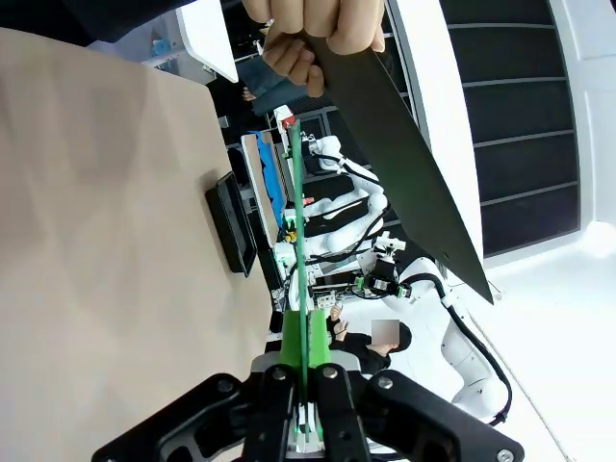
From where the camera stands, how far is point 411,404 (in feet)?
0.292

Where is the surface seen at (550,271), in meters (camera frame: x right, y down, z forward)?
(3.551, 0.520, 4.218)

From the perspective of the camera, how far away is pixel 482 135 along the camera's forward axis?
4342 mm

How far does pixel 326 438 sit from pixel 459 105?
15.372 feet

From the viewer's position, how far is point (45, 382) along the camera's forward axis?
17.2 centimetres

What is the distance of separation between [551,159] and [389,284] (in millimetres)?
5241

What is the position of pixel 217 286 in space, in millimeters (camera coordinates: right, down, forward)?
(-149, 83, 559)

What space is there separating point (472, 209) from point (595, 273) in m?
2.157

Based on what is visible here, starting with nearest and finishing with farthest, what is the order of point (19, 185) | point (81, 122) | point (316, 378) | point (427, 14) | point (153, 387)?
point (316, 378) < point (19, 185) < point (81, 122) < point (153, 387) < point (427, 14)

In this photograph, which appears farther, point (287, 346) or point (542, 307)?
point (542, 307)

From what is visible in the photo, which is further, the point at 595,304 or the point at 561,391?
the point at 595,304

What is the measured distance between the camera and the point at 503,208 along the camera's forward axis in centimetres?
469.9

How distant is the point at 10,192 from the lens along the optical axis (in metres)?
0.176

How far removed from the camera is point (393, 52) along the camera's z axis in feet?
13.266

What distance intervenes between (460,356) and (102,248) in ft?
2.969

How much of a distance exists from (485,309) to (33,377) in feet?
15.371

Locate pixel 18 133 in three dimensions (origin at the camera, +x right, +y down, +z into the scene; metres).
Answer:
(-0.214, -0.077, 0.187)

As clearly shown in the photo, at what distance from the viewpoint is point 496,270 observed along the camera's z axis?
475.8cm

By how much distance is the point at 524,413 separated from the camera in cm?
242.2

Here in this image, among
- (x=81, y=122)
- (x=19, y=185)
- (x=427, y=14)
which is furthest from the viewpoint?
(x=427, y=14)

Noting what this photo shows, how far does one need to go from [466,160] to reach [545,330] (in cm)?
237.8

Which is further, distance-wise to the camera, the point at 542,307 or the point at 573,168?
the point at 573,168

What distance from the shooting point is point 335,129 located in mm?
4425
